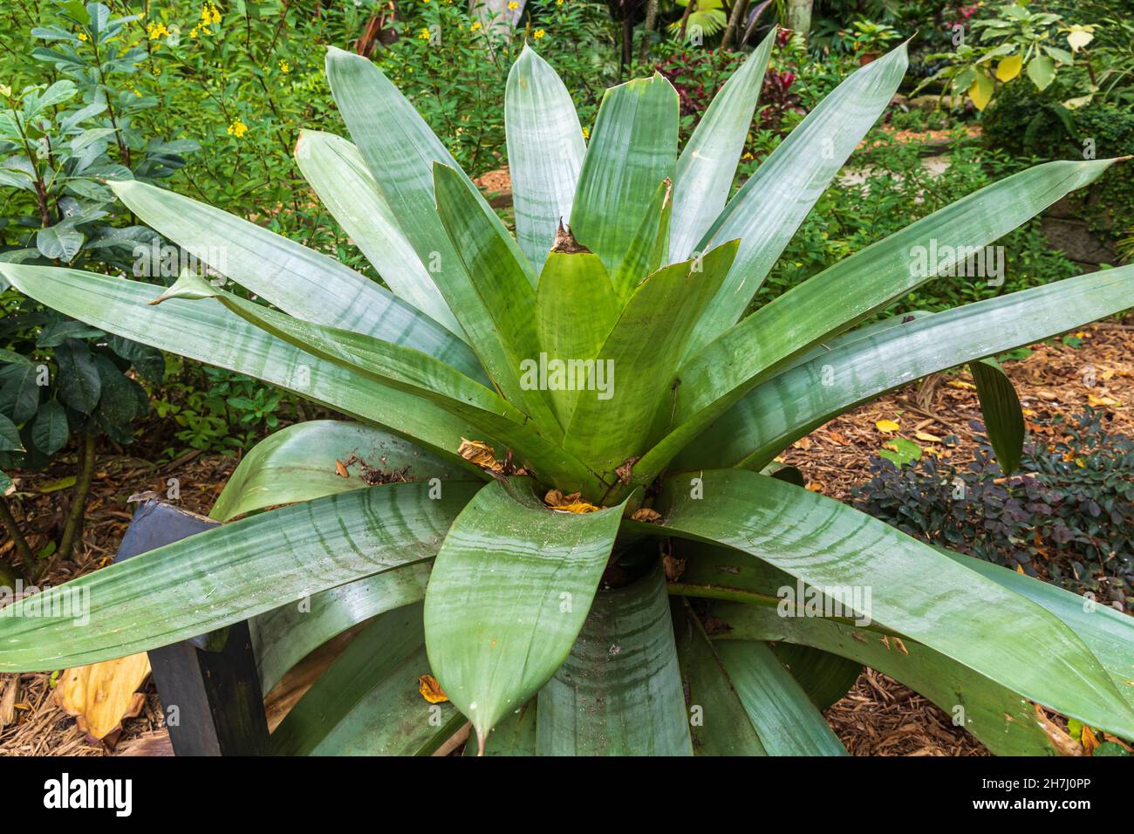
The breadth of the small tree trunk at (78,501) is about 0.03 meters.
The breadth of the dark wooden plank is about 0.12 meters.
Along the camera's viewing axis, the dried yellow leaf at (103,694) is 1.99 meters out.
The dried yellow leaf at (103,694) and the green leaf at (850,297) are 1.49 meters apart.
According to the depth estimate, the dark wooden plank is 1.28 meters from the camera.
